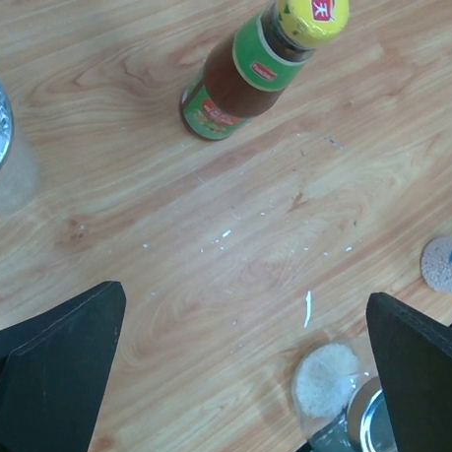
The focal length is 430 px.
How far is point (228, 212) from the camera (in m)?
0.374
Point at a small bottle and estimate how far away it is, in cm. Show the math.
Position in the image: (256, 61)
Edge pixels: (234, 33), (289, 83)
Apparent span = √((289 - 234)² + (83 - 33)²) = 74 px
True span ≈ 4.1 cm
Depth = focal length × true span / apparent span = 430 × 4.1 / 74 = 23.8 cm
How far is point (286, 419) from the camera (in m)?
0.394
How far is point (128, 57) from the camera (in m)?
0.343
